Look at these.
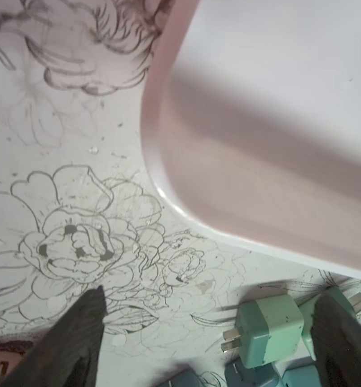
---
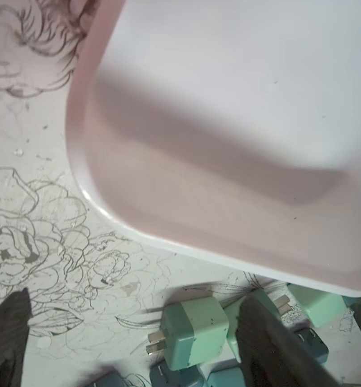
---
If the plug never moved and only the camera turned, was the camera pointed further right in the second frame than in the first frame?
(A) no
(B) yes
(B)
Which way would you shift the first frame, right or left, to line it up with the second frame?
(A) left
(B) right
(A)
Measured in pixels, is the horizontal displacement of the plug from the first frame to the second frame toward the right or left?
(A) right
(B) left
(B)
